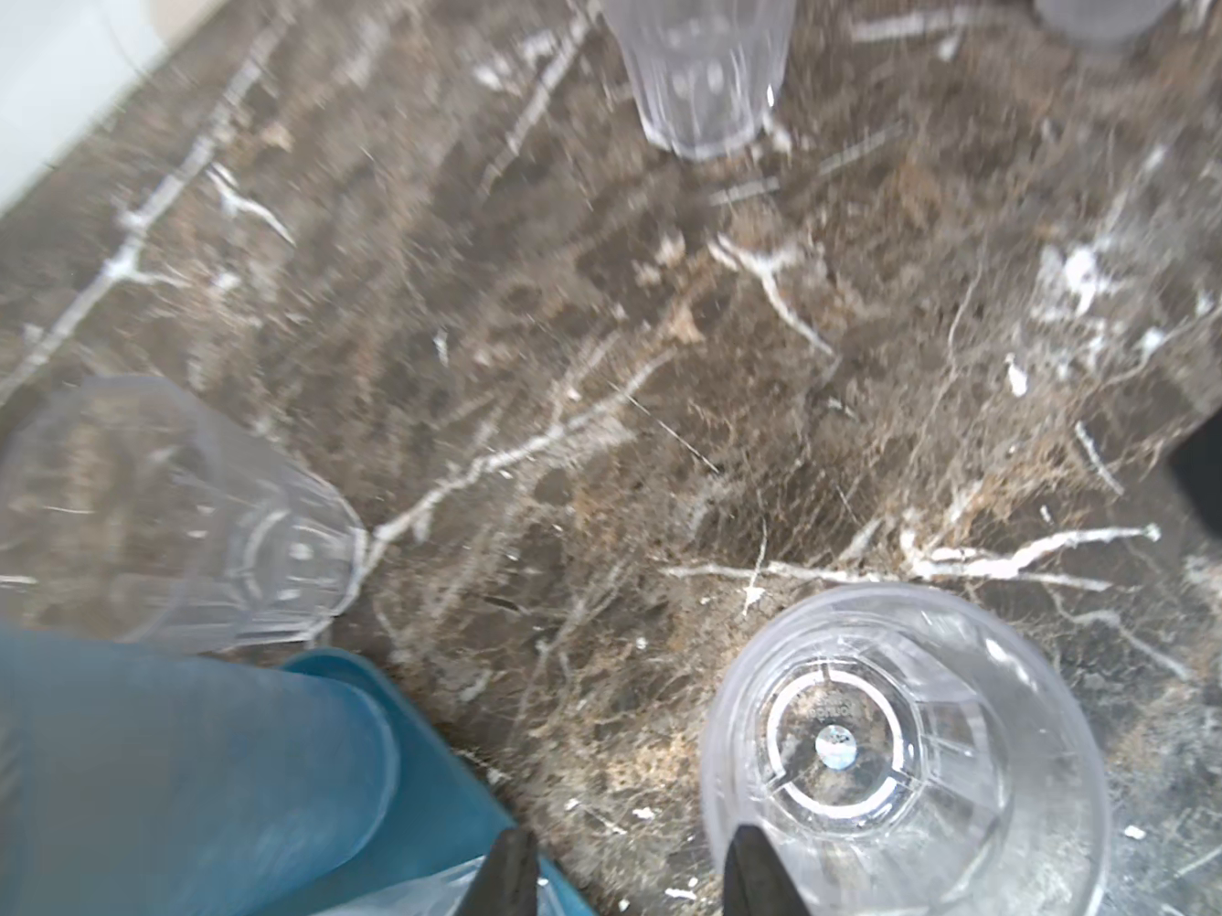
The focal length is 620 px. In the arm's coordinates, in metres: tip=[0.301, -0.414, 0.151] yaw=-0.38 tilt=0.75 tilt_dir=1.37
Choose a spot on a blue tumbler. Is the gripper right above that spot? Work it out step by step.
Blue tumbler: pixel (36, 806)
Where the gripper would land: (686, 772)
Gap right in the image ~ -0.105 m
Gap up in the image ~ 0.007 m, ignoring height (the point only appears below the landing spot because of the viewpoint)
Image right, in the arm's axes = (cos(yaw), sin(yaw)) = (cos(-0.38), sin(-0.38)) = (0.929, -0.371)
Image up, in the arm's axes = (-sin(yaw), cos(yaw)) = (0.371, 0.929)
Move = gap right * image right + gap up * image up = -0.105 * (0.929, -0.371) + 0.007 * (0.371, 0.929) = (-0.095, 0.045) m
Goal = tip + move = (0.301, -0.414) + (-0.095, 0.045) = (0.206, -0.369) m
Distance to move = sqrt((-0.095)**2 + 0.045**2) = 0.105 m
Lined up (within 0.02 m)? 0.105 >= 0.02, so no
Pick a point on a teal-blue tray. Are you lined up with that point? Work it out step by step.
Teal-blue tray: pixel (444, 818)
Where the gripper would land: (686, 772)
Gap right in the image ~ -0.091 m
Gap up in the image ~ -0.016 m
Image right, in the arm's axes = (cos(yaw), sin(yaw)) = (cos(-0.38), sin(-0.38)) = (0.929, -0.371)
Image up, in the arm's axes = (-sin(yaw), cos(yaw)) = (0.371, 0.929)
Move = gap right * image right + gap up * image up = -0.091 * (0.929, -0.371) + (-0.016) * (0.371, 0.929) = (-0.090, 0.019) m
Goal = tip + move = (0.301, -0.414) + (-0.090, 0.019) = (0.211, -0.395) m
Distance to move = sqrt((-0.090)**2 + 0.019**2) = 0.092 m
Lined up (within 0.02 m)? 0.092 >= 0.02, so no
